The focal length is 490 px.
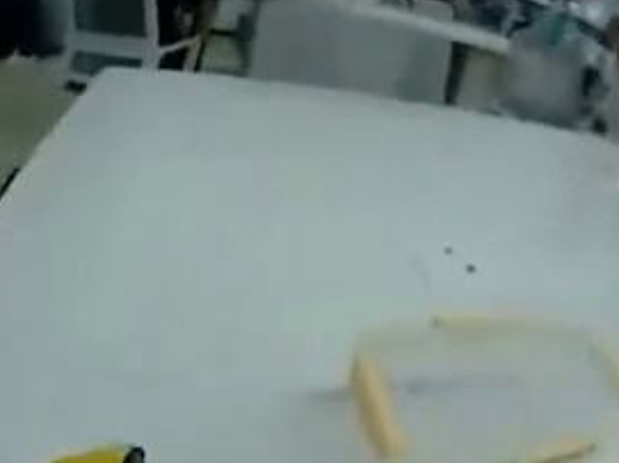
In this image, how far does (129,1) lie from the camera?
161.5 cm

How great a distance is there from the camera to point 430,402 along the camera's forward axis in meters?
0.323

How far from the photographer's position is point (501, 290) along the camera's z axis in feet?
1.480

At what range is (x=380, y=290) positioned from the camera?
42.9 cm

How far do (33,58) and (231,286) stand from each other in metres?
4.077

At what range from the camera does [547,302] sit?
0.444 meters

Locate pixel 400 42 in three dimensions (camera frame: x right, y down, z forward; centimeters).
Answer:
(18.6, -41.6, 99.2)

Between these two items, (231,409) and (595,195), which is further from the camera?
(595,195)

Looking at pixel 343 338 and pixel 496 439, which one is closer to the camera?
pixel 496 439

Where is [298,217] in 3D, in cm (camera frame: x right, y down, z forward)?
(-1.2, -1.4, 51.2)

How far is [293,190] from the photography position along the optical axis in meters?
0.563

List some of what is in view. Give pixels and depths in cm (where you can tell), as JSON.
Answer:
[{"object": "white table", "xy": [234, 247], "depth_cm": 45.1}, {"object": "clear plastic food container", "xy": [487, 418]}]

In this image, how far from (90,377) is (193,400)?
7.5cm

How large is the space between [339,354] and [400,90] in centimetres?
79.5

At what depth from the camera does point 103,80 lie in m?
0.812

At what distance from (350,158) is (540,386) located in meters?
0.421

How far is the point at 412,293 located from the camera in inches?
17.03
